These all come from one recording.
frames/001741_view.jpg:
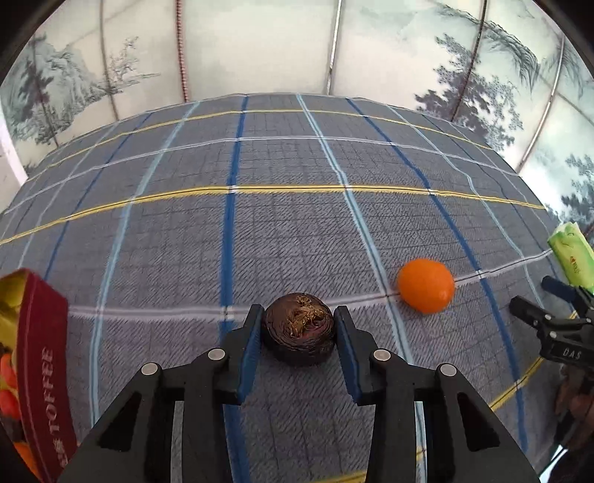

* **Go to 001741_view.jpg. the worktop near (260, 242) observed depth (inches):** 6
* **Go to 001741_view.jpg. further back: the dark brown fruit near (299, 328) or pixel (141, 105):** pixel (141, 105)
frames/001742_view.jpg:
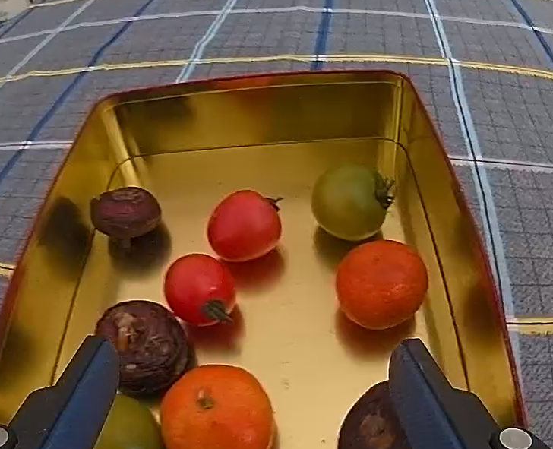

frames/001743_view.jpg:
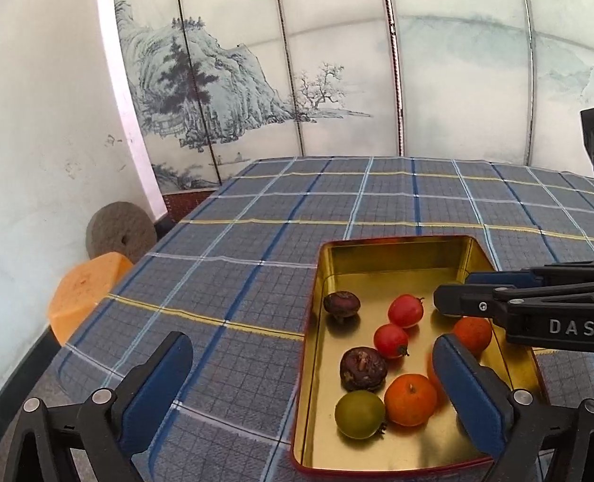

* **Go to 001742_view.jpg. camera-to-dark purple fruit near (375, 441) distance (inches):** 5
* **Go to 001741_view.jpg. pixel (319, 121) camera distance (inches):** 12
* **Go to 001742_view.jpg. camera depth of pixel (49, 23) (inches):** 19
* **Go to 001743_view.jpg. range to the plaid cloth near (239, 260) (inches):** 16
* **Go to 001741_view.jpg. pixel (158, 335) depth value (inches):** 4
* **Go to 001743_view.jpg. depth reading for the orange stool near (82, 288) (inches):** 27
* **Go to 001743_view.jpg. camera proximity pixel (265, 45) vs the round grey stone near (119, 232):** pixel (265, 45)
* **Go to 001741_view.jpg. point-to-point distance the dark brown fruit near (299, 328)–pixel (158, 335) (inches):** 3
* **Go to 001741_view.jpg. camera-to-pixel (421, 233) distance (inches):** 7
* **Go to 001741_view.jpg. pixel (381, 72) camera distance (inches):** 22
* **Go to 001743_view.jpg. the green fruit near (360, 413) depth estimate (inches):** 7
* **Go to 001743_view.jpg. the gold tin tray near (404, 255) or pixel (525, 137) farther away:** pixel (525, 137)
